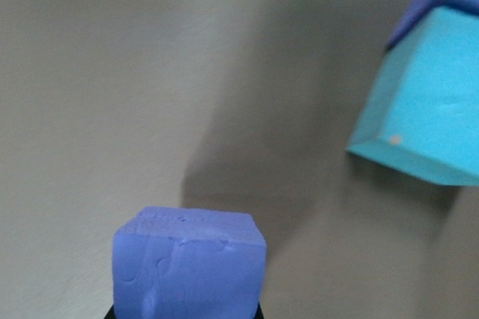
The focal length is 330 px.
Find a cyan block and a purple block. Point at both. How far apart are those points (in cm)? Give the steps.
Cyan block: pixel (417, 128), depth ~ 14.5 cm
Purple block: pixel (189, 264), depth ~ 12.2 cm
Gap in the image plane ~ 11.4 cm
Depth gap = 14.5 - 12.2 = 2.3 cm
Total distance = sqrt(gap in the image plane**2 + depth gap**2) = sqrt(11.4**2 + 2.3**2) = 11.6 cm
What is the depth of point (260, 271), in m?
0.123
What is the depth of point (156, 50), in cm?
20.4
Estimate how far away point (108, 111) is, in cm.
21.1
